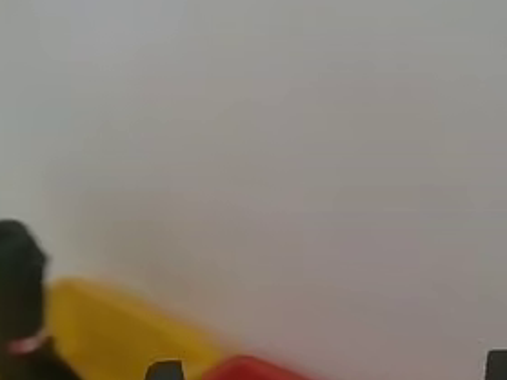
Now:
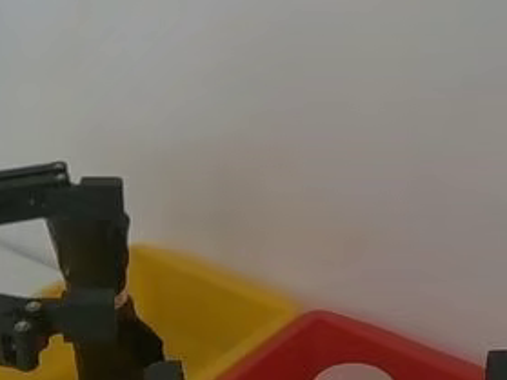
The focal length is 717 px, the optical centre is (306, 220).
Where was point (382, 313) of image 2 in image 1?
[305, 361]
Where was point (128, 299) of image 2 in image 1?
[47, 338]
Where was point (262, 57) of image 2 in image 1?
[190, 99]
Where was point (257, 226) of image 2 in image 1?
[185, 267]
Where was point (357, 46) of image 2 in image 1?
[280, 95]
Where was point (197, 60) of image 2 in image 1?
[127, 99]
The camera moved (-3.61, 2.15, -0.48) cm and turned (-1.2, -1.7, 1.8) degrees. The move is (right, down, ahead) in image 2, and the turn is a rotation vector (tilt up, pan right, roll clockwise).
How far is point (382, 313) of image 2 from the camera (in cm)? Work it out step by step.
Match in image 1: (305, 361)
Lens distortion: small
Corrected for the turn = (305, 361) rotated by (1.2, 1.7, -1.8) degrees = (330, 345)
Disparity in x = 330 - 382 = -52 px
Pixels from centre = 330 - 306 = 24 px
Depth = (focal length * move right - pixels from centre * move ahead) / disparity = (717 * (-3.61) - 24 * (-0.48)) / (-52) = (-2588.37 - (-11.52)) / (-52) = -2576.85 / (-52) = 49.6 cm
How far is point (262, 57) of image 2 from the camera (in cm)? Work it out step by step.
Match in image 1: (190, 99)
Lens distortion: small
Corrected for the turn = (190, 99) rotated by (1.2, 1.7, -1.8) degrees = (207, 87)
Disparity in x = 207 - 262 = -55 px
Pixels from centre = 207 - 306 = -99 px
Depth = (focal length * move right - pixels from centre * move ahead) / disparity = (717 * (-3.61) - (-99) * (-0.48)) / (-55) = (-2588.37 - 47.52) / (-55) = -2635.89 / (-55) = 47.9 cm
